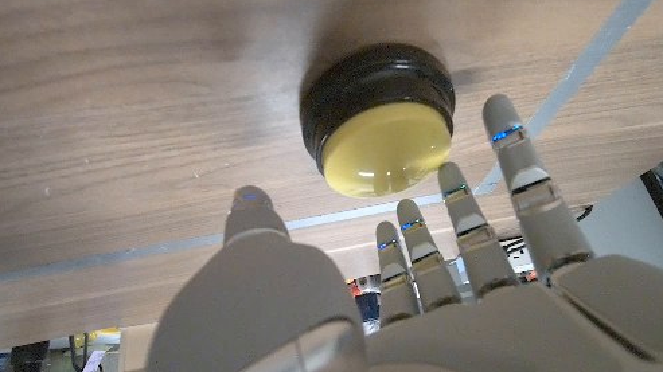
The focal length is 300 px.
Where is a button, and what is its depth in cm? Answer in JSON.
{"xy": [379, 124], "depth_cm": 13.7}
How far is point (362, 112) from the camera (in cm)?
13.5
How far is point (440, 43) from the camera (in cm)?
14.1
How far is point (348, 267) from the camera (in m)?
0.46
